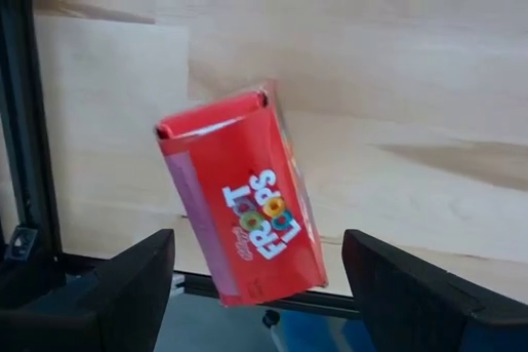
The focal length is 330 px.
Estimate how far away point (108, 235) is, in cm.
28.1
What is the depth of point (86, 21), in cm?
21.7
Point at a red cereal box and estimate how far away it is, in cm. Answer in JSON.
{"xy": [225, 145], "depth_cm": 10.4}
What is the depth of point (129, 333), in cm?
7.2
